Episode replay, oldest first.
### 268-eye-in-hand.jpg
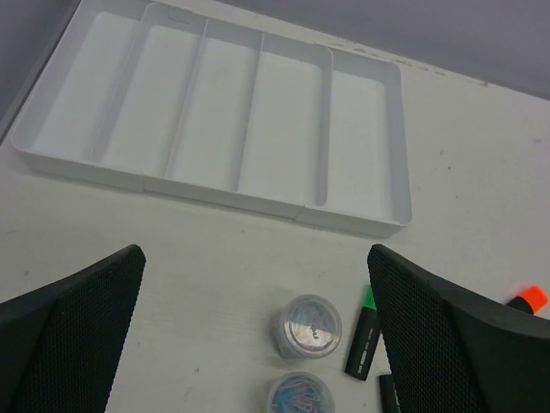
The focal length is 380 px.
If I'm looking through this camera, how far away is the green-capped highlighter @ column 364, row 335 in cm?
39.8 centimeters, roughly.
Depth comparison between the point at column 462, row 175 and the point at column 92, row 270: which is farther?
The point at column 462, row 175 is deeper.
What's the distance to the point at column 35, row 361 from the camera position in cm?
I'd estimate 8.1 centimeters.
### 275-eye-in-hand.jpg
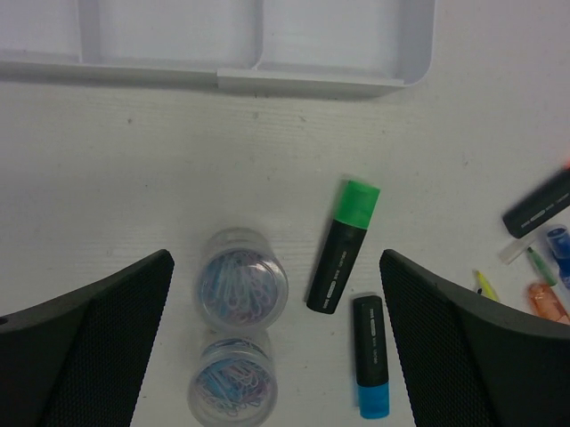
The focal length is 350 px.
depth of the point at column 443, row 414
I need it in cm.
Maybe 9.0 centimeters.
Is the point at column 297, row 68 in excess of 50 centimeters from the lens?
no
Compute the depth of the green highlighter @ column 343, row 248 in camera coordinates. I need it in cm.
I'd say 25.9 centimeters.
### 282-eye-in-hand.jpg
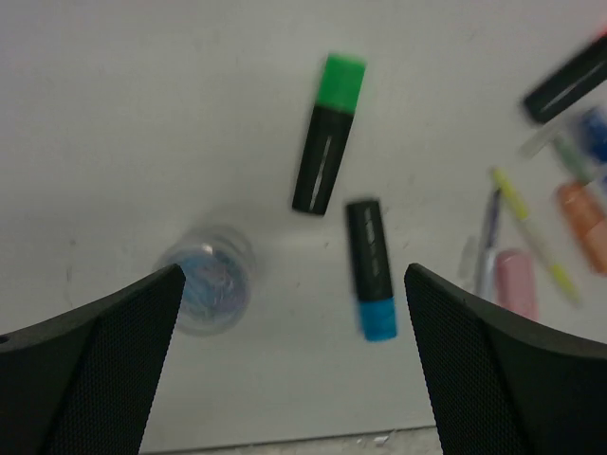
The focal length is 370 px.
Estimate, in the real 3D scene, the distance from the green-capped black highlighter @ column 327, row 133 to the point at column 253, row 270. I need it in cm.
It's about 10.9 centimeters.
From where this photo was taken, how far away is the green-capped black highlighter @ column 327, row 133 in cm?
Its depth is about 24.0 centimeters.
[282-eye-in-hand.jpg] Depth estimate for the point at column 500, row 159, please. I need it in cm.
It's roughly 27.3 centimeters from the lens.
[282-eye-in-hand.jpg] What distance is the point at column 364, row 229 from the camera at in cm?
I'd estimate 25.8 centimeters.
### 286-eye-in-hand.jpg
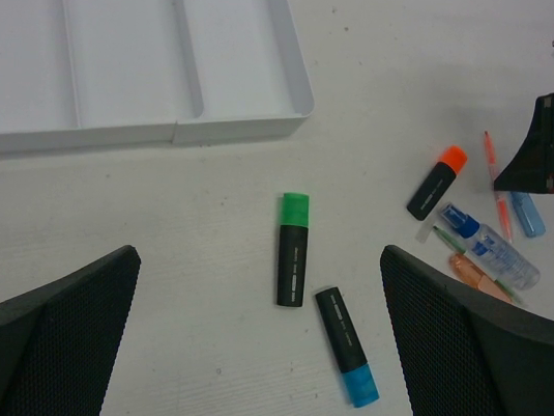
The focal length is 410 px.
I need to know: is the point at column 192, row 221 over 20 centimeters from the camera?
yes
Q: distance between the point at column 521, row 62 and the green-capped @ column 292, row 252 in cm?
Best guess: 47.2 centimeters.
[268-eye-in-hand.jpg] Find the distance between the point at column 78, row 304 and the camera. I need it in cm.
About 9.9 centimeters.
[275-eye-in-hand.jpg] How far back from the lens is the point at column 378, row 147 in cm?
26.6 centimeters or so.
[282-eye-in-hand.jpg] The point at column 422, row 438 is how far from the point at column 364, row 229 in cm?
Roughly 19.1 centimeters in a straight line.
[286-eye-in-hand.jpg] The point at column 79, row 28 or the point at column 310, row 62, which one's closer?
Going with the point at column 79, row 28.
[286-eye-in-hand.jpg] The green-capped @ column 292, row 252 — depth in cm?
Its depth is about 36.8 centimeters.
